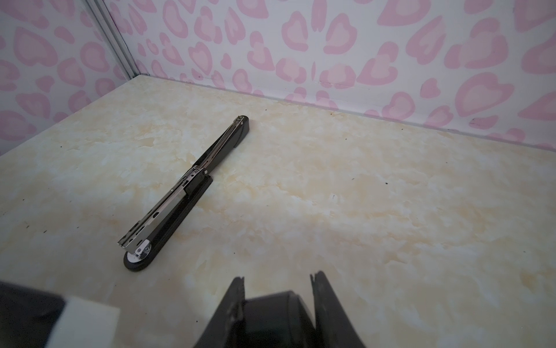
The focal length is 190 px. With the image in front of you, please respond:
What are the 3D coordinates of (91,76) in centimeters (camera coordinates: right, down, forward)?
(-53.4, -26.5, 56.2)

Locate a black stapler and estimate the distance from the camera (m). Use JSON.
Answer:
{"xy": [186, 192], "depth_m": 0.287}

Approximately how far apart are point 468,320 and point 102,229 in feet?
1.507

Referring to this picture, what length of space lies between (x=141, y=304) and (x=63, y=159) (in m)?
0.349

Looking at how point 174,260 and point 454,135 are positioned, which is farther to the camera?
point 454,135

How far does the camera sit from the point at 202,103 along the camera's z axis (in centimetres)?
48.0

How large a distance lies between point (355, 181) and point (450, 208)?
0.129 meters

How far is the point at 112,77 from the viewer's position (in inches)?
23.91

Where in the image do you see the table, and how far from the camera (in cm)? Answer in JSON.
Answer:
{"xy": [360, 210], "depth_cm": 27.9}

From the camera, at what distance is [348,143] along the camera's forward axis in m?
0.366

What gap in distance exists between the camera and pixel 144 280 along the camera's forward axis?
0.774 feet

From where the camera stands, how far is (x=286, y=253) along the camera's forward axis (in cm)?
24.6

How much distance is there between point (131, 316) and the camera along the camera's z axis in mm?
213

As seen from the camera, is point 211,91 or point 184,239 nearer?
point 184,239

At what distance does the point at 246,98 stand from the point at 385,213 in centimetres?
38.2

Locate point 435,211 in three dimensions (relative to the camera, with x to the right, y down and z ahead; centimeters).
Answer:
(22.2, 4.9, 27.2)

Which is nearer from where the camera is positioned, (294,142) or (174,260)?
(174,260)

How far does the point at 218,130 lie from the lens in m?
0.410

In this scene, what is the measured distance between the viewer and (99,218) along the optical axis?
0.293 m
